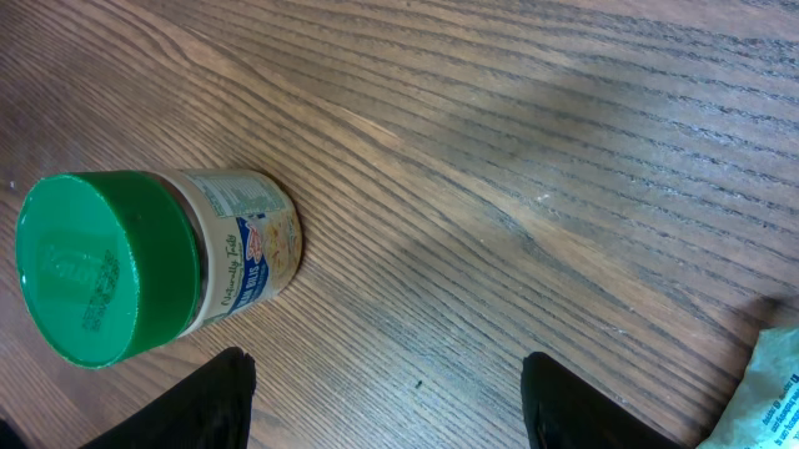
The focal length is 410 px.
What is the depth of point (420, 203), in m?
0.17
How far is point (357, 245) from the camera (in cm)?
18.6
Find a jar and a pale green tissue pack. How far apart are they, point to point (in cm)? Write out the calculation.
Jar: pixel (156, 250), depth ≈ 12.6 cm
Pale green tissue pack: pixel (755, 425), depth ≈ 11.3 cm
Gap in the image plane ≈ 18.2 cm
Depth gap = 12.6 − 11.3 = 1.3 cm
Straight-line distance = √(gap in the image plane² + depth gap²) = √(18.2² + 1.3²) = 18.2 cm
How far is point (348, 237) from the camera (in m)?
0.19
